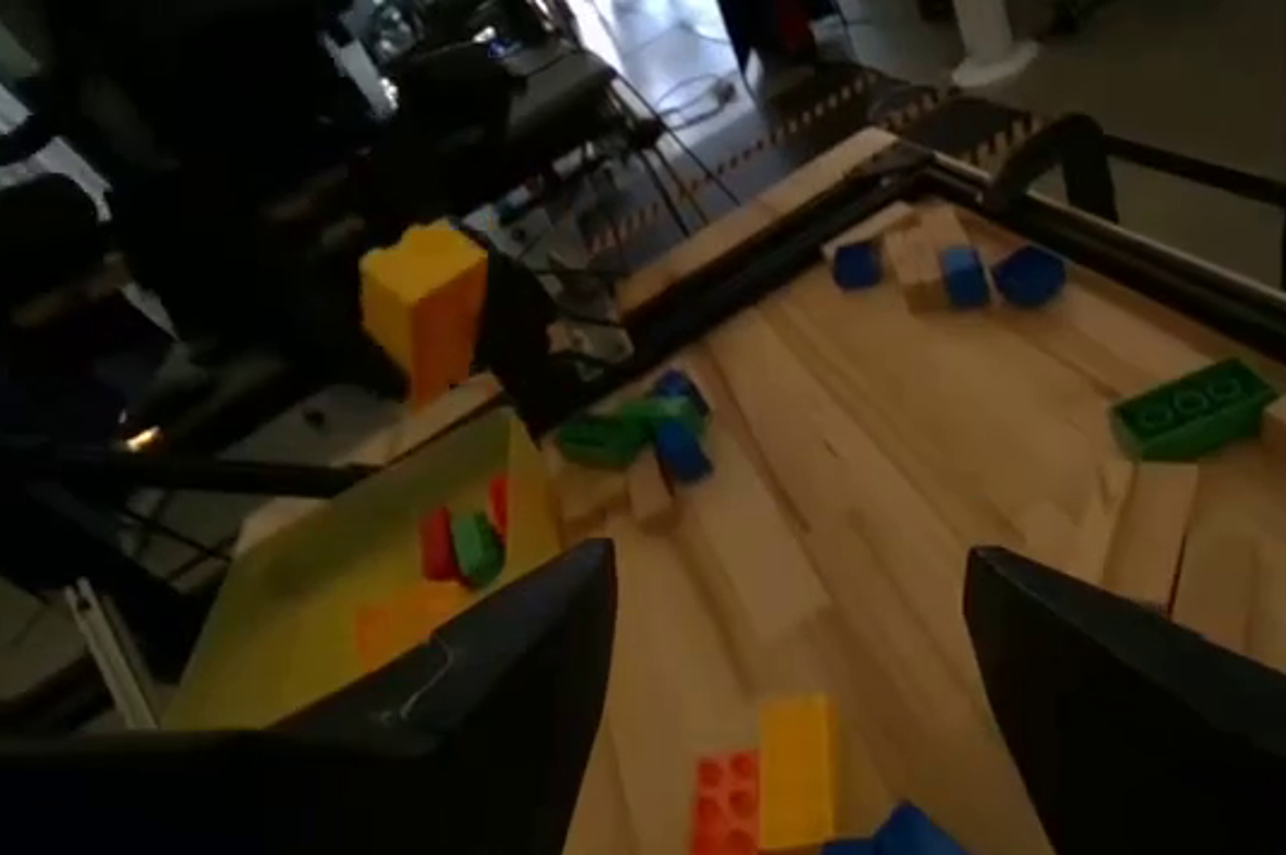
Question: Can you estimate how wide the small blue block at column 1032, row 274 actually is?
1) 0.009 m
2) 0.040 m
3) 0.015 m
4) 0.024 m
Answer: 2)

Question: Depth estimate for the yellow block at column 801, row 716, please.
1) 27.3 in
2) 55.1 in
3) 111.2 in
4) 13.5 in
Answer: 4)

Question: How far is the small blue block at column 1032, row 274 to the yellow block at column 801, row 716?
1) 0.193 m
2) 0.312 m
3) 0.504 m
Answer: 2)

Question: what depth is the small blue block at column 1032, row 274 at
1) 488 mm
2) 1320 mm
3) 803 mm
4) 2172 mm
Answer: 1)

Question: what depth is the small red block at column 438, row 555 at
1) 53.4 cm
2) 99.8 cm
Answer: 1)

